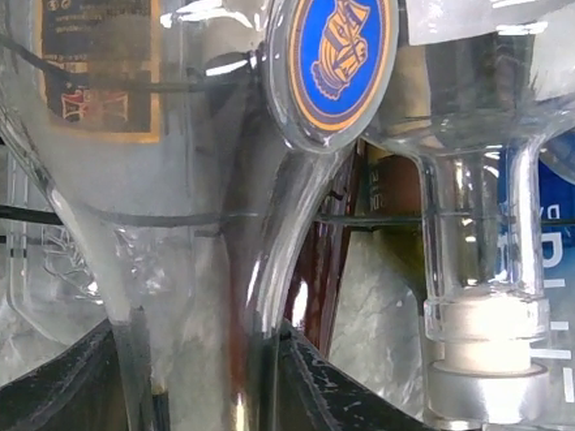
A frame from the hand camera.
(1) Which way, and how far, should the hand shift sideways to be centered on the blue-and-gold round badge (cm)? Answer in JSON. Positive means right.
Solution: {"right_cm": 2.7}
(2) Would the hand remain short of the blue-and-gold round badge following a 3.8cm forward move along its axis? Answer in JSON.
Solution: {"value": false}
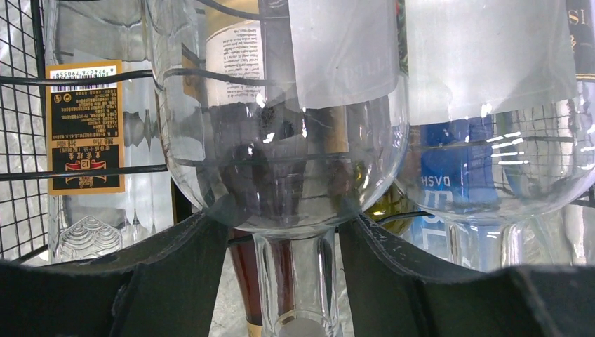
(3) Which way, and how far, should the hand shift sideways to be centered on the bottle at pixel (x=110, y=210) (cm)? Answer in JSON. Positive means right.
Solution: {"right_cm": -9.5}
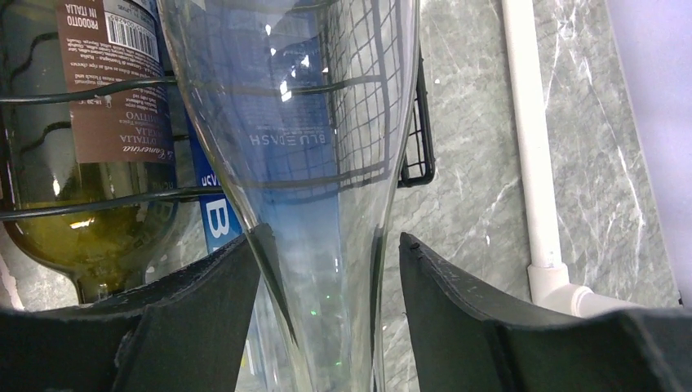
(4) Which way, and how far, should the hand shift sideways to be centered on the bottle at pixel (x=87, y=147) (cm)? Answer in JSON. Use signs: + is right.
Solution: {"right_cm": -10.5}
